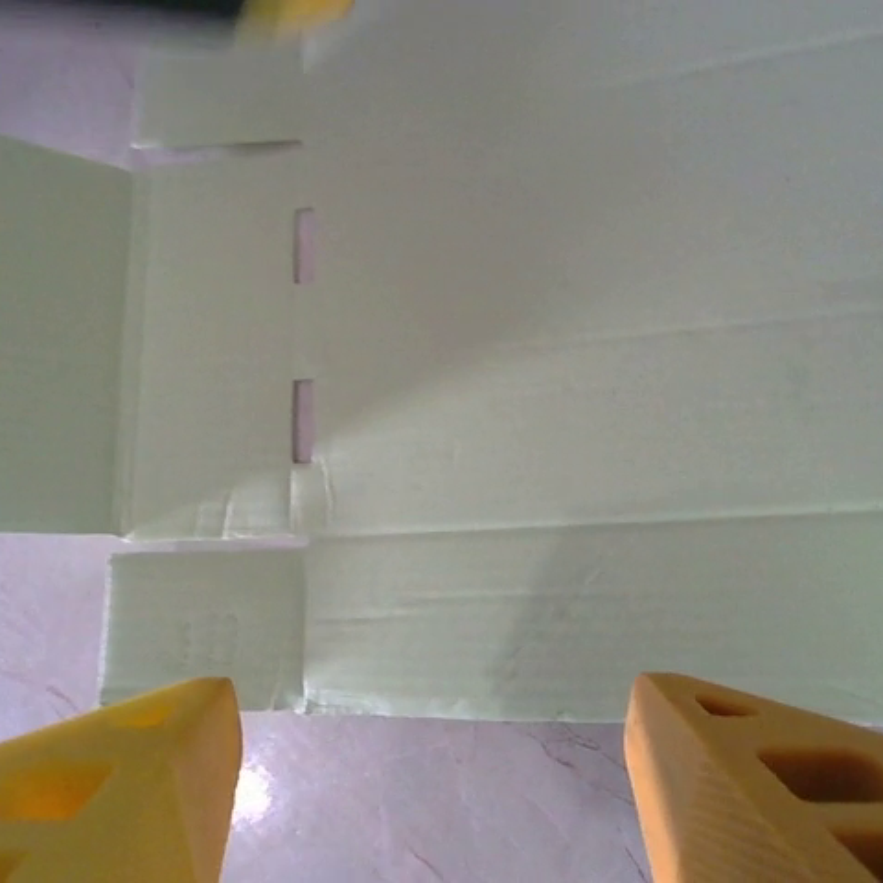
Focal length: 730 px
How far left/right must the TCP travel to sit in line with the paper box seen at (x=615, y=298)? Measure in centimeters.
About 4.1 centimeters right, I think.
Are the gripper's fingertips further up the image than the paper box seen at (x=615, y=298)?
No.
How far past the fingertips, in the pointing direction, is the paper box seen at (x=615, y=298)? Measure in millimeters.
Approximately 88 millimeters.
